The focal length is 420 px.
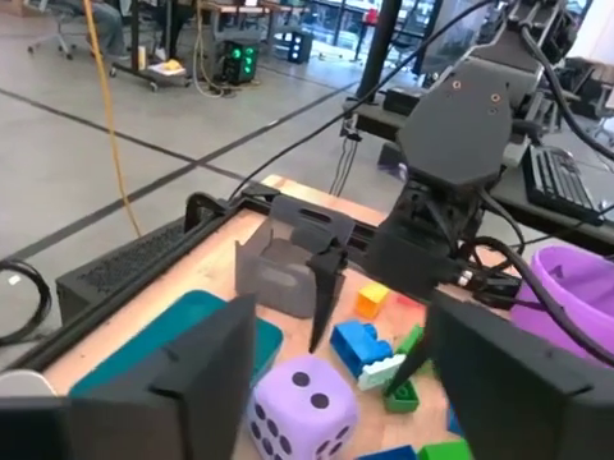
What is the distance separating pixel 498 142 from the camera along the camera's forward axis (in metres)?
0.252

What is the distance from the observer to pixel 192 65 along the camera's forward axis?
4466mm

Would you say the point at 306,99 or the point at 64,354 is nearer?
the point at 64,354

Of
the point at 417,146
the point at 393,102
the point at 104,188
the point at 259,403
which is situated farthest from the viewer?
the point at 104,188

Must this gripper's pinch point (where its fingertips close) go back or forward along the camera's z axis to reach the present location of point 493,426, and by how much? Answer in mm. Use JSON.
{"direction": "back", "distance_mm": 34}

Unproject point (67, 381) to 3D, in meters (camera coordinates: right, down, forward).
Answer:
(-0.246, 0.156, 0.416)

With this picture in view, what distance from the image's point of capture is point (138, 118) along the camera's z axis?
3.326 metres

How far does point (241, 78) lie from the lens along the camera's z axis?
4728mm

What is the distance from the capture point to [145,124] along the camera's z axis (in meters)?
3.249

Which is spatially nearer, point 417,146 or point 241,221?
point 417,146

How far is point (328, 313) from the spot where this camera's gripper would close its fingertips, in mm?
236

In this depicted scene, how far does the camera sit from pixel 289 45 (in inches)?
207.06

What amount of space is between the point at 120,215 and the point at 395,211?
2090 mm

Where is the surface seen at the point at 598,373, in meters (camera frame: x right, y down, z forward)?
(0.045, 0.022, 0.064)

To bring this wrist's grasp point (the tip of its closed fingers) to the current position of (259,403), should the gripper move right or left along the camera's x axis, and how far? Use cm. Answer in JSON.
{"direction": "left", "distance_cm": 5.2}

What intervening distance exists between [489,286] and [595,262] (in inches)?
6.07

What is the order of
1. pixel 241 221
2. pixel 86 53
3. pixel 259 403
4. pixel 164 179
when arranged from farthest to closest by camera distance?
pixel 86 53 → pixel 164 179 → pixel 241 221 → pixel 259 403

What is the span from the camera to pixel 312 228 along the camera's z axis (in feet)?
1.111

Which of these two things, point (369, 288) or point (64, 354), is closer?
point (64, 354)

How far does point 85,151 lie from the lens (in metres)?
2.648

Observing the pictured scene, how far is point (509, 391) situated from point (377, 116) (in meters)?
1.078

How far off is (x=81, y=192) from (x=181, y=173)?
0.633m

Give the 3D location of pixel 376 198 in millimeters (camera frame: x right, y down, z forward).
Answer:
(494, -222, 2964)

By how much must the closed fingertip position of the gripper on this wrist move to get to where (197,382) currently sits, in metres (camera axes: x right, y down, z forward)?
(-0.025, 0.003, -0.046)

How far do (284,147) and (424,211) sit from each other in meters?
3.213

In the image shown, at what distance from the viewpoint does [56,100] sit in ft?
10.505

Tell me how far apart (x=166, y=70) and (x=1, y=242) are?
9.517 ft
